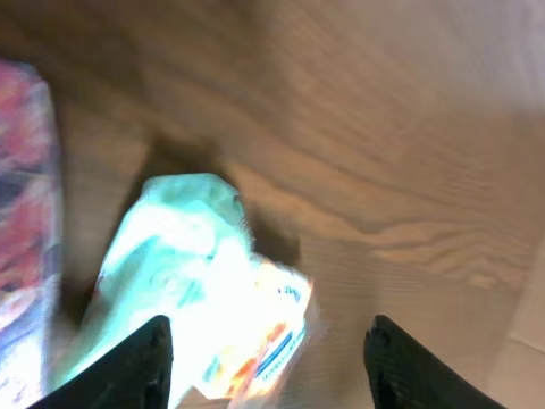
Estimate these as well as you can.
Weighing point (x=446, y=337) against point (x=65, y=90) for camera distance, the nearer is point (x=65, y=90).
Weighing point (x=303, y=336) against point (x=345, y=373) for camera distance, the nearer is point (x=303, y=336).
Weighing point (x=85, y=300) against point (x=508, y=42) for camera distance, the nearer is point (x=85, y=300).
Measured in 3D, the distance from point (x=85, y=300) to point (x=65, y=90) is 91 millimetres.
From the lens, point (x=193, y=77) is about 170 millimetres away.
